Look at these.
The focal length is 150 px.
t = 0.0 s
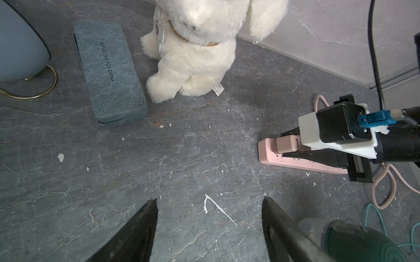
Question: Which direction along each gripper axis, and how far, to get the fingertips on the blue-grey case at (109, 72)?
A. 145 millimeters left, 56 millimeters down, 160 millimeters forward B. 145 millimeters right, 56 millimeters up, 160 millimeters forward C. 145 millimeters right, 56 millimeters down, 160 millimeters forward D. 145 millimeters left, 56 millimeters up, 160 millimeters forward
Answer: D.

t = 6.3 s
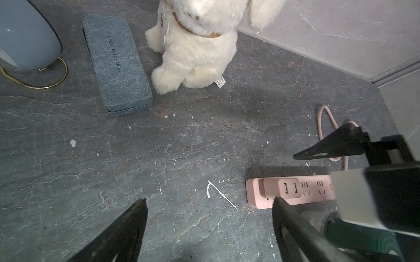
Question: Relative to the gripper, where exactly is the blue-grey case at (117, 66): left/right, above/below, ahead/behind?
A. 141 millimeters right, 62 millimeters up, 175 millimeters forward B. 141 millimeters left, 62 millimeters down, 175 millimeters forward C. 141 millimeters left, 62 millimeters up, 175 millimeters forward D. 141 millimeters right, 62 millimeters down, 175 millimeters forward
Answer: C.

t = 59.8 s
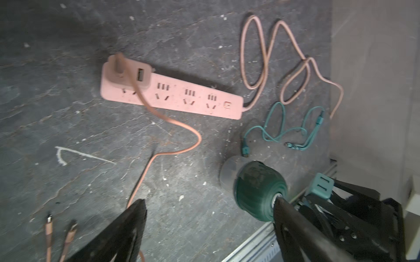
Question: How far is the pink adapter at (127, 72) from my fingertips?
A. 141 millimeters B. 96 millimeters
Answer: A.

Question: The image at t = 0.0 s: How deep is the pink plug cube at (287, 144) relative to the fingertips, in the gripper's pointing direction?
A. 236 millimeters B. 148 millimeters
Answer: B.

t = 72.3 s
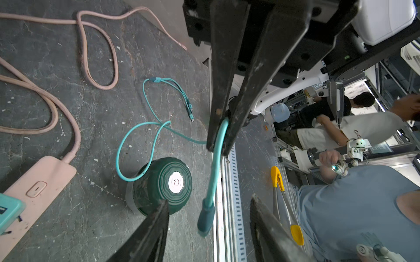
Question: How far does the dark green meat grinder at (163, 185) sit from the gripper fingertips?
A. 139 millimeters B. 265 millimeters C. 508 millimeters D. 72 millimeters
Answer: A.

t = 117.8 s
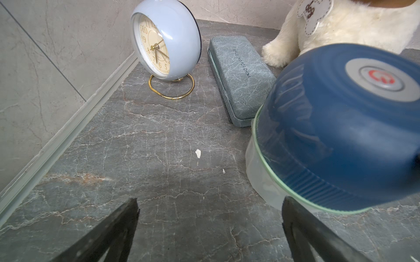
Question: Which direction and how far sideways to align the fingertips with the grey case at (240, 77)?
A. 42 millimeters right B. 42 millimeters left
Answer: A.

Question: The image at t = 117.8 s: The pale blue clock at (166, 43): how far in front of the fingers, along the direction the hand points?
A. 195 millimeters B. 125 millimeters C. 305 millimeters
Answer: B.

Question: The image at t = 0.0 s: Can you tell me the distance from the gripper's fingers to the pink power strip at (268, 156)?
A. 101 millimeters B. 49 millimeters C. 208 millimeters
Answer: C.

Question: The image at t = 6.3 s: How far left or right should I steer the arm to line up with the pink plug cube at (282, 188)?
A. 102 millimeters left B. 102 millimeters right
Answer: B.

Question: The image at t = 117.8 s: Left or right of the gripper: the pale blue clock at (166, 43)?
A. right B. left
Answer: B.

